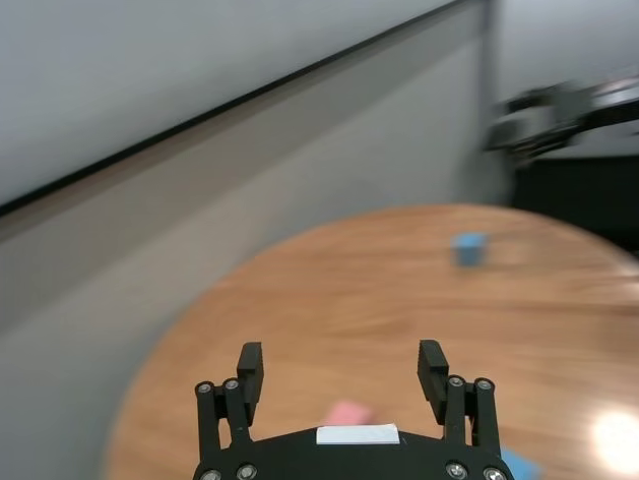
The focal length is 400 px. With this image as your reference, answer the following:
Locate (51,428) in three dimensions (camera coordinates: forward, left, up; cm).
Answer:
(49.5, 34.1, -23.9)

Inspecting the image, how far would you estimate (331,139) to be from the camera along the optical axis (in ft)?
2.719

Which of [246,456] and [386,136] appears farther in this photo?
[386,136]

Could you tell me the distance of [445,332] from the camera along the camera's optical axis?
0.418 meters

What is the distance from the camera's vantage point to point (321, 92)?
79.0 cm

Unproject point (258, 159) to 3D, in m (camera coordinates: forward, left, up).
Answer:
(0.695, 0.106, 0.141)

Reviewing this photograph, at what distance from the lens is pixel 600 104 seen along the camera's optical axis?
1.400 feet

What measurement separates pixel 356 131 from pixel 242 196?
34.1 cm

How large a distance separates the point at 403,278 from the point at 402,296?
1.42 inches

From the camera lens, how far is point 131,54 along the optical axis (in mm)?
502

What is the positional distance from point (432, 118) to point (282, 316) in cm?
83.9

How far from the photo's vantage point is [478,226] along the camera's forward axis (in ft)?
1.863

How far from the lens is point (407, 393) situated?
0.368 m

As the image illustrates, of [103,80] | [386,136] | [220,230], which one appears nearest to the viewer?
[103,80]

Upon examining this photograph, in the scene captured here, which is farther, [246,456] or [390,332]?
[390,332]

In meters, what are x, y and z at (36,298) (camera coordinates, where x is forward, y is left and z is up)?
(0.469, 0.339, -0.070)

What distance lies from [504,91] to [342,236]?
3.318ft

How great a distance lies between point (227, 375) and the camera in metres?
0.458

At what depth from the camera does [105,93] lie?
48.5cm

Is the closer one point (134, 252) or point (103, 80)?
point (103, 80)

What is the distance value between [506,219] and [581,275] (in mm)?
151

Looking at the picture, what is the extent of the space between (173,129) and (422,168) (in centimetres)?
76.0

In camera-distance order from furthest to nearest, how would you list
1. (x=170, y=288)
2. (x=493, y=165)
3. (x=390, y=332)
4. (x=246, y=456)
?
1. (x=493, y=165)
2. (x=170, y=288)
3. (x=390, y=332)
4. (x=246, y=456)
